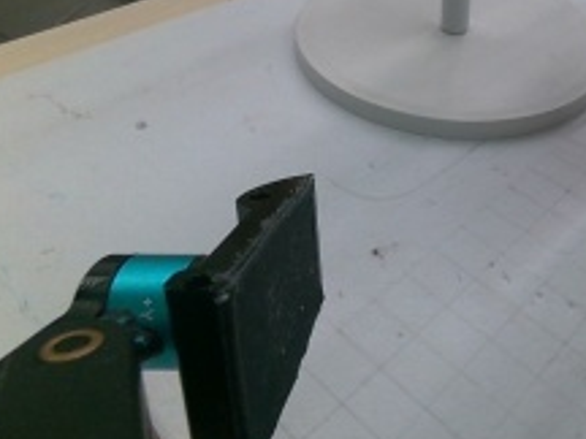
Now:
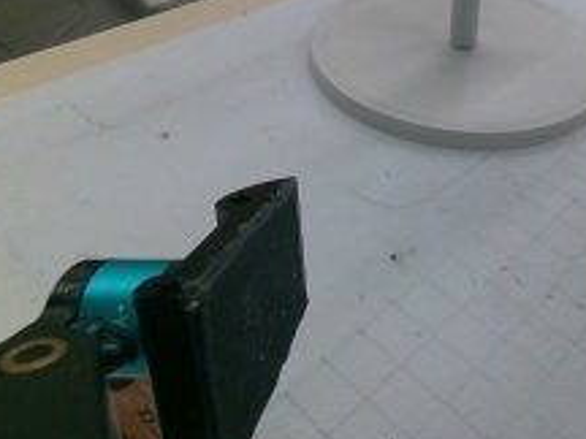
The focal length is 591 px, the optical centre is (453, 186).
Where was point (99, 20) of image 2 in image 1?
[94, 8]
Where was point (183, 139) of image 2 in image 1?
[159, 129]
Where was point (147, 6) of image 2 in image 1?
out of view
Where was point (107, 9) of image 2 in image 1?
out of view
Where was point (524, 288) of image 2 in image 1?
[513, 285]
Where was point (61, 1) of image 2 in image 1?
out of view
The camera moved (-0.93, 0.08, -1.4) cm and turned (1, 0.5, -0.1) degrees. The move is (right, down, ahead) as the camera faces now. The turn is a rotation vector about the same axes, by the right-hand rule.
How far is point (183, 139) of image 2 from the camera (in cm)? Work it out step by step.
Match in image 1: (159, 129)
Lens distortion: small
With the camera's turn undone = (159, 129) rotated by (-1, -0.5, 0.1) degrees = (153, 139)
Disparity in x = 153 − 183 = -30 px
Pixels from centre = 153 − 453 = -300 px
Depth = (focal length × move right − pixels from centre × move ahead) / disparity = (591 × (-0.93) − (-300) × (-1.4)) / (-30) = (-549.63 − 420) / (-30) = -969.63 / (-30) = 32.3 cm
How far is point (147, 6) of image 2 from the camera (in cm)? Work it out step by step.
Match in image 1: out of view, so can't triangulate
Depth ≈ 155.7 cm
